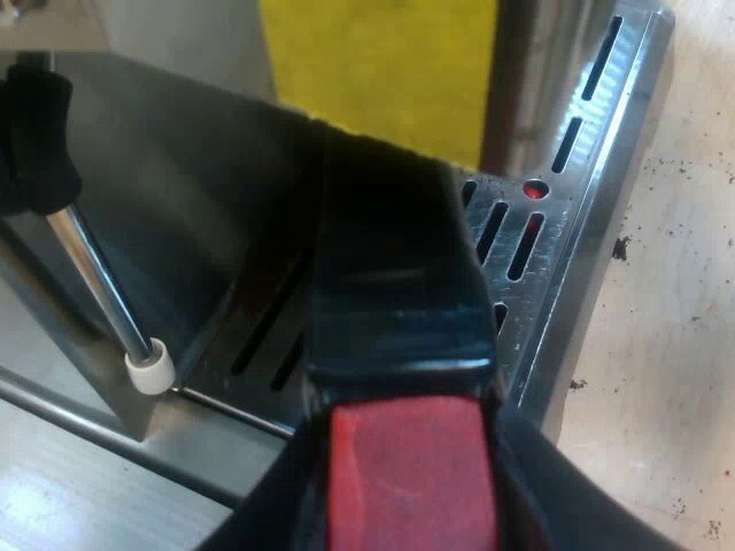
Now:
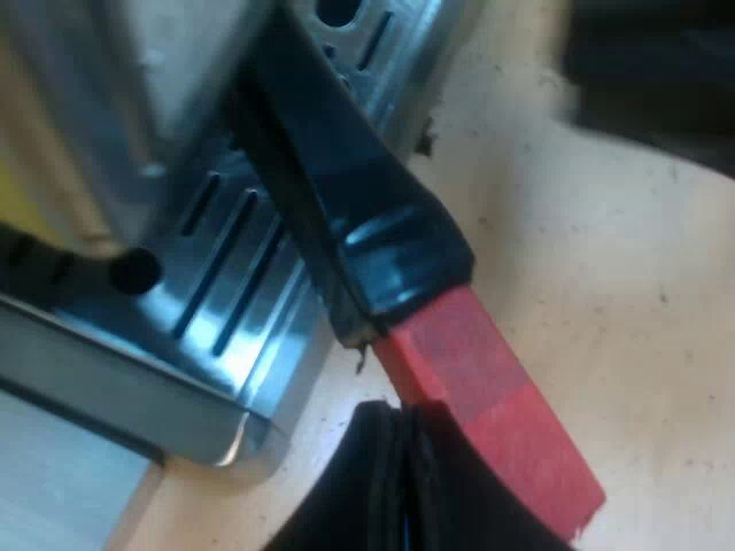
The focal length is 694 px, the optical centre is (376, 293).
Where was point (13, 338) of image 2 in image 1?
[239, 446]
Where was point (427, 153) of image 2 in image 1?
[623, 256]
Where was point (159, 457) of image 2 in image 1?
out of view
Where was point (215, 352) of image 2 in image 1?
hidden
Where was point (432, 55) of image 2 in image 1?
[624, 151]
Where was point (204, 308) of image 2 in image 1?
hidden
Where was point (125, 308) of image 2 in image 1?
hidden
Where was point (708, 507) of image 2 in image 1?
out of view
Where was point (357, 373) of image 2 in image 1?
hidden
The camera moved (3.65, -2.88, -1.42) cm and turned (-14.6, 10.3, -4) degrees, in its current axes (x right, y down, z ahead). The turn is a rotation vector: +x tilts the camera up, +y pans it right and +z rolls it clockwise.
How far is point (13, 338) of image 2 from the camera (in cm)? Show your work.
In image 1: (239, 446)
Lens distortion: small
Corrected for the turn = (239, 446) rotated by (14.6, -10.3, 4) degrees = (103, 255)
Shift in x = 103 − 13 = 90 px
Pixels from centre = 103 − 376 = -273 px
Depth = (focal length × move right − pixels from centre × move ahead) / shift = (694 × 3.65 − (-273) × (-1.42)) / 90 = (2533.1 − 387.66) / 90 = 2145.44 / 90 = 23.8 cm
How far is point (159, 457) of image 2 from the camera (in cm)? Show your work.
In image 1: out of view, so can't triangulate
Estimated depth ≈ 25.2 cm
